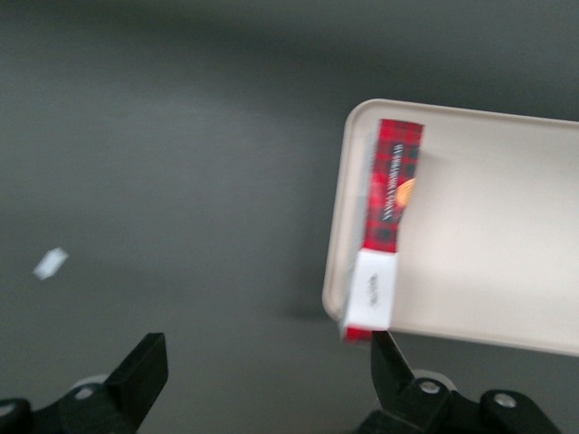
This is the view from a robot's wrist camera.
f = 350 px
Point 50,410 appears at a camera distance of 10.3 centimeters.
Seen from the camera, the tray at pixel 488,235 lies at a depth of 41.3 centimeters.
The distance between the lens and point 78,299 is 45.0 centimeters.
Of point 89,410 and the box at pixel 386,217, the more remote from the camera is the box at pixel 386,217.
